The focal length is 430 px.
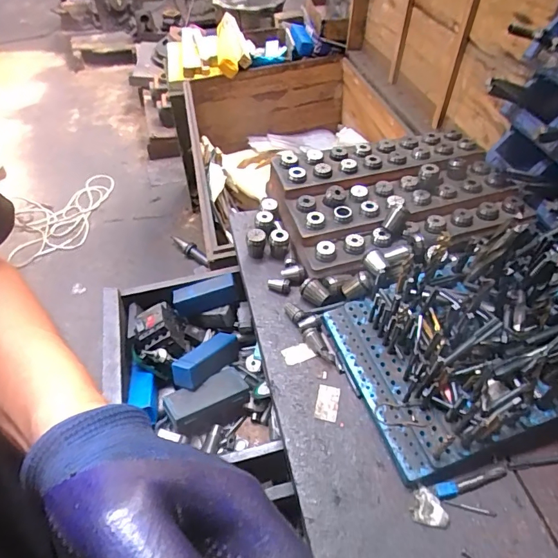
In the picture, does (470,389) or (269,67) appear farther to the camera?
(269,67)

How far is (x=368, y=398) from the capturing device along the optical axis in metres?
0.515

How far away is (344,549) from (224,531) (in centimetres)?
31.7

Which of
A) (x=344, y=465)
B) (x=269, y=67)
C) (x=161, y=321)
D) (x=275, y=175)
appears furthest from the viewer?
(x=269, y=67)

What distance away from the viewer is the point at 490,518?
1.464 feet

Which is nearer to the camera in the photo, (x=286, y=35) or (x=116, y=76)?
(x=286, y=35)

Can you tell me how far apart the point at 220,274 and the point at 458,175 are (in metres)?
0.439

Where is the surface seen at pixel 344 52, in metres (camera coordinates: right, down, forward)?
(0.218, -0.759, 1.440)

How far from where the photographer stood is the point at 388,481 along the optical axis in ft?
1.548

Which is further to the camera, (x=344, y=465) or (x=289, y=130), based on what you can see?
(x=289, y=130)

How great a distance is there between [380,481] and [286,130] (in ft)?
4.433

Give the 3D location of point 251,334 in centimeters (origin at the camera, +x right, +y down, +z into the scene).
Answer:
(-4.7, 9.5, 72.9)

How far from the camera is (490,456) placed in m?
0.479

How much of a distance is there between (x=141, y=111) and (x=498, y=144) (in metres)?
1.923

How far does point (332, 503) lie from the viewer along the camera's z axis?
0.460 meters

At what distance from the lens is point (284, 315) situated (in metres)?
0.602

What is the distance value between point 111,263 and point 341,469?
1461 mm

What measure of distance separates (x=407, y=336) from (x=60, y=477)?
436 millimetres

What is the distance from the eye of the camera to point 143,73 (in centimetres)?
221.1

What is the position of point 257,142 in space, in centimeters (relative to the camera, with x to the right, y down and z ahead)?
(-7.7, -48.3, 152.2)

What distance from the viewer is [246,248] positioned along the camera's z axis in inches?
26.83

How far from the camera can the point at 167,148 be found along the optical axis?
1982 mm

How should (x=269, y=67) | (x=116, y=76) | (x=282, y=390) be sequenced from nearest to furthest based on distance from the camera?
(x=282, y=390)
(x=269, y=67)
(x=116, y=76)
